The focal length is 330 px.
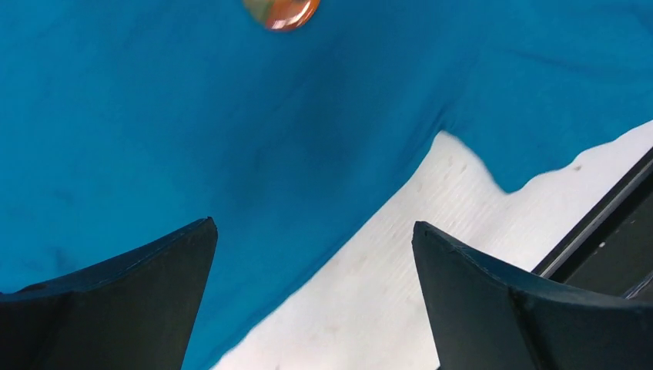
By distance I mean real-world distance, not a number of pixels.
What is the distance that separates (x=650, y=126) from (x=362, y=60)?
0.719 feet

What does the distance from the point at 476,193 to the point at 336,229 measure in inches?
4.08

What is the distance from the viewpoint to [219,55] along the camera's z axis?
18.4cm

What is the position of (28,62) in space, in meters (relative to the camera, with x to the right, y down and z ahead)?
(-0.155, -0.066, 0.172)

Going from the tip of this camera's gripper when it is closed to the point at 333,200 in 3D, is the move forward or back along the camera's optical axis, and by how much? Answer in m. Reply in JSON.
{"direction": "forward", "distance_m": 0.072}

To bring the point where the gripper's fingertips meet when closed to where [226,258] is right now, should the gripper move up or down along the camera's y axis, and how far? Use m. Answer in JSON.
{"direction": "down", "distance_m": 0.030}

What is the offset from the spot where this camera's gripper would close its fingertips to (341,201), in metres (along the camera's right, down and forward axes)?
(0.016, -0.009, 0.073)

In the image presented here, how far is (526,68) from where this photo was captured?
21.0cm

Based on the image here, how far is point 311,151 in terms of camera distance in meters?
0.209

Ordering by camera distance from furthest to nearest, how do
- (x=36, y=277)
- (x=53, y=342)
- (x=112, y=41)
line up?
(x=36, y=277), (x=112, y=41), (x=53, y=342)

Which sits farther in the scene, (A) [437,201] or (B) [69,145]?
(A) [437,201]

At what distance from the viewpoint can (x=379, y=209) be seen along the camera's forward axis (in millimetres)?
230

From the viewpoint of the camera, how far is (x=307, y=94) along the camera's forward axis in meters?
0.197

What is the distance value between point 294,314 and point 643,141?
287 millimetres

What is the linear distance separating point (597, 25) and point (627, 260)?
0.643ft

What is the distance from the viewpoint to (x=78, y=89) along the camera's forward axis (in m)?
0.180

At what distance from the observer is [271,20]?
0.179m

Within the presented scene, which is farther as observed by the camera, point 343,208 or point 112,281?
point 343,208

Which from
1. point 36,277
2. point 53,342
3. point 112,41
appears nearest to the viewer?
point 53,342

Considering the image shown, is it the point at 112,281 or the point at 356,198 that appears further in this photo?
the point at 356,198

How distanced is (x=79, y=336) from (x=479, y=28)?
0.230m

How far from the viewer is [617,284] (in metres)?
0.285

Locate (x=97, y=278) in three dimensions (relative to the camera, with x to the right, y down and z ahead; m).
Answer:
(-0.056, 0.022, 0.081)

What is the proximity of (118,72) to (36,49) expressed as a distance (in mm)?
40

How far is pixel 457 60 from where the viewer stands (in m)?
0.202

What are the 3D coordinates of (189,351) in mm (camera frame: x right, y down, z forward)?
(-101, 121, 247)

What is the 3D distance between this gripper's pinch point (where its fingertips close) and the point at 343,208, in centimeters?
7.7
